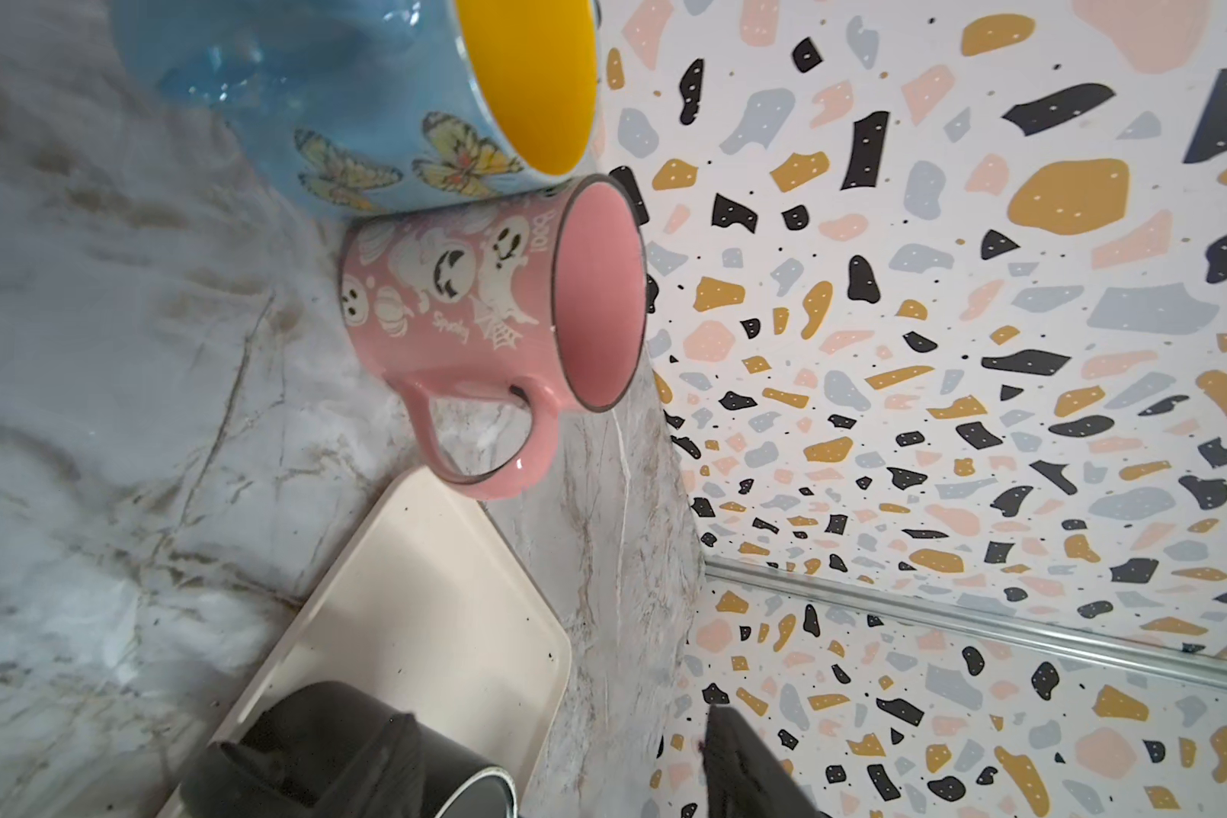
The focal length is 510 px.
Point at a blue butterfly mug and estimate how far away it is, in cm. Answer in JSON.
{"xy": [401, 88], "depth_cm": 14.4}
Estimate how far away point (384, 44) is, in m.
0.13
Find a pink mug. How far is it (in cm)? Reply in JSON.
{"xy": [492, 295], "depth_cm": 18.7}
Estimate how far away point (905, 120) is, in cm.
35.9
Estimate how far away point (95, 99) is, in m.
0.16
